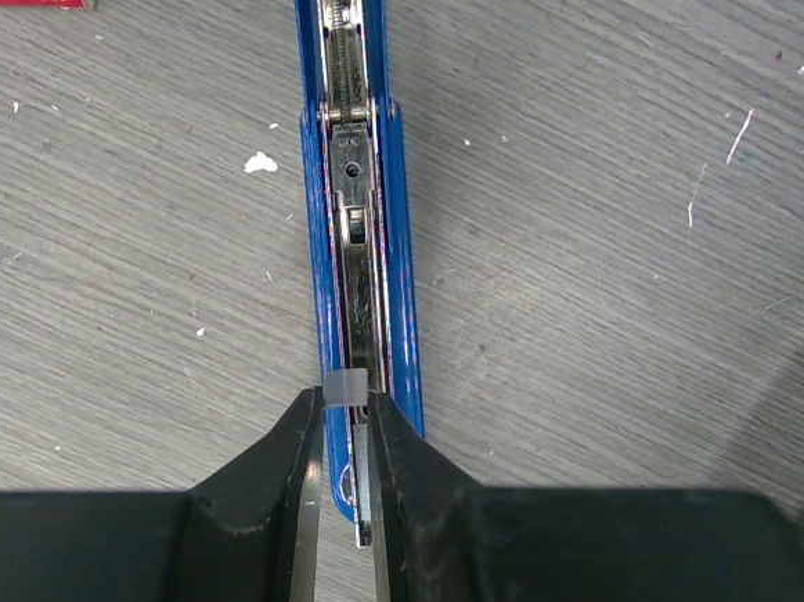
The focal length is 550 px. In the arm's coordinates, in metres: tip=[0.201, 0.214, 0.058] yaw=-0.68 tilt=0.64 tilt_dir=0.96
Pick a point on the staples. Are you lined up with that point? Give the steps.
Staples: at (345, 389)
Spot straight below the gripper: (345, 403)
Offset right in the image ≈ 0.000 m
Offset up in the image ≈ 0.004 m
Image right, in the arm's axes = (cos(yaw), sin(yaw)) = (cos(-0.68), sin(-0.68)) = (0.778, -0.629)
Image up, in the arm's axes = (-sin(yaw), cos(yaw)) = (0.629, 0.778)
Move = offset right × image right + offset up × image up = 0.000 × (0.778, -0.629) + 0.004 × (0.629, 0.778) = (0.003, 0.003) m
New position = tip + move = (0.201, 0.214) + (0.003, 0.003) = (0.204, 0.217) m
Length of the move = √(0.003² + 0.003²) = 0.004 m
Lined up (within 0.02 m)? 0.004 < 0.02, so yes
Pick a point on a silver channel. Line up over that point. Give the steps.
Silver channel: at (357, 296)
Spot straight below the gripper: (345, 403)
Offset right in the image ≈ 0.003 m
Offset up in the image ≈ 0.027 m
Image right, in the arm's axes = (cos(yaw), sin(yaw)) = (cos(-0.68), sin(-0.68)) = (0.778, -0.629)
Image up, in the arm's axes = (-sin(yaw), cos(yaw)) = (0.629, 0.778)
Move = offset right × image right + offset up × image up = 0.003 × (0.778, -0.629) + 0.027 × (0.629, 0.778) = (0.019, 0.019) m
New position = tip + move = (0.201, 0.214) + (0.019, 0.019) = (0.220, 0.233) m
Length of the move = √(0.019² + 0.019²) = 0.027 m
Lined up to begin with (within 0.02 m)? 0.027 ≥ 0.02, so no
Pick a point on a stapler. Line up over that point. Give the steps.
Stapler: at (350, 208)
Spot straight below the gripper: (345, 403)
Offset right in the image ≈ 0.001 m
Offset up in the image ≈ 0.052 m
Image right, in the arm's axes = (cos(yaw), sin(yaw)) = (cos(-0.68), sin(-0.68)) = (0.778, -0.629)
Image up, in the arm's axes = (-sin(yaw), cos(yaw)) = (0.629, 0.778)
Move = offset right × image right + offset up × image up = 0.001 × (0.778, -0.629) + 0.052 × (0.629, 0.778) = (0.033, 0.040) m
New position = tip + move = (0.201, 0.214) + (0.033, 0.040) = (0.234, 0.254) m
Length of the move = √(0.033² + 0.040²) = 0.052 m
Lined up to begin with (within 0.02 m)? 0.052 ≥ 0.02, so no
